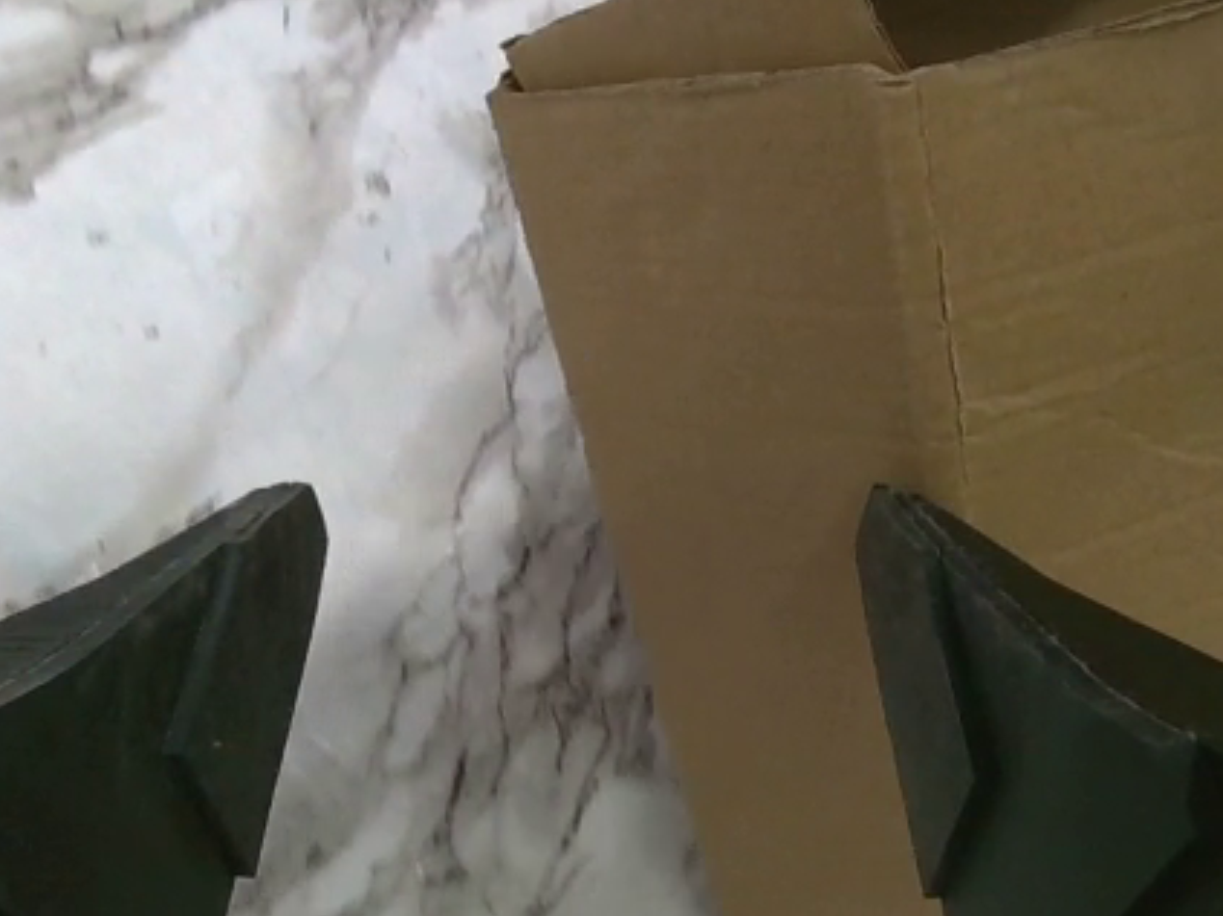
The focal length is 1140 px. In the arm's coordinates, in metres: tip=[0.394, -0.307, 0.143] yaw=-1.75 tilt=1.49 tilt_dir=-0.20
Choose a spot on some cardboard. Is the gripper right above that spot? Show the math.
Cardboard: at (1024, 258)
Going straight down, the gripper lands at: (427, 771)
Gap right in the image ≈ 0.039 m
Gap up in the image ≈ 0.018 m
Image right, in the arm's axes = (cos(yaw), sin(yaw)) = (cos(-1.75), sin(-1.75)) = (-0.178, -0.984)
Image up, in the arm's axes = (-sin(yaw), cos(yaw)) = (0.984, -0.178)
Move = gap right × image right + gap up × image up = 0.039 × (-0.178, -0.984) + 0.018 × (0.984, -0.178) = (0.011, -0.042) m
Target = tip + move = (0.394, -0.307) + (0.011, -0.042) = (0.405, -0.349) m
Distance to move = √(0.011² + (-0.042)²) = 0.043 m
Lined up (within 0.02 m)? 0.043 ≥ 0.02, so no
